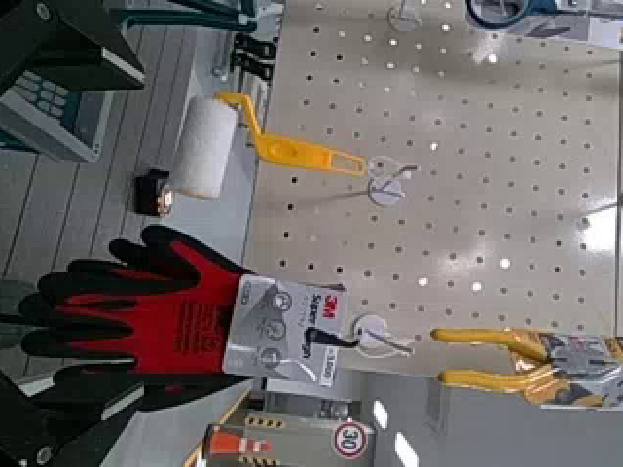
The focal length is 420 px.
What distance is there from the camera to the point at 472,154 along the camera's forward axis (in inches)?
17.58

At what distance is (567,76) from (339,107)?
268 millimetres

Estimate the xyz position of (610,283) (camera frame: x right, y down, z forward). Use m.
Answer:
(0.321, 0.054, 0.425)

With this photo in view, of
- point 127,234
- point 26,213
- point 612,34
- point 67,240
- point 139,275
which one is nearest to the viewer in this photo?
point 139,275

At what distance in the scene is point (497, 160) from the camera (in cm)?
44.6

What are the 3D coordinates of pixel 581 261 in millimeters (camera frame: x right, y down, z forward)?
(290, 30, 429)

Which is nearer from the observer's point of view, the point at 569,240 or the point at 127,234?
the point at 569,240

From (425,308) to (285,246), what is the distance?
0.156m

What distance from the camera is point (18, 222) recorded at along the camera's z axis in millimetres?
509

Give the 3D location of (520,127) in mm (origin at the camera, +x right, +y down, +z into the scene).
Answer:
(233, -119, 452)

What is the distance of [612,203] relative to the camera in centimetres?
43.9

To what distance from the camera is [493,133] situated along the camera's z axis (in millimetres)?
450

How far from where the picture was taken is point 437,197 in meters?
0.439

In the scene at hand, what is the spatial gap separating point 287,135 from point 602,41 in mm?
324

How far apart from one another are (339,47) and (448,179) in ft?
0.623

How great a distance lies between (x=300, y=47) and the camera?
1.527 ft

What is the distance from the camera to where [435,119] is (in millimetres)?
453

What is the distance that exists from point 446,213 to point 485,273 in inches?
2.96

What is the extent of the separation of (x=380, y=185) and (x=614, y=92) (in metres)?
0.302

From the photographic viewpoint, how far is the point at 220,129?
35.4 cm

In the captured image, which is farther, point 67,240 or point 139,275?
point 67,240

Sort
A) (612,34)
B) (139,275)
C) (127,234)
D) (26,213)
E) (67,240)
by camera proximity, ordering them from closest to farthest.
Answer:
(139,275)
(612,34)
(26,213)
(67,240)
(127,234)

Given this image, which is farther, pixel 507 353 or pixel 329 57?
pixel 329 57
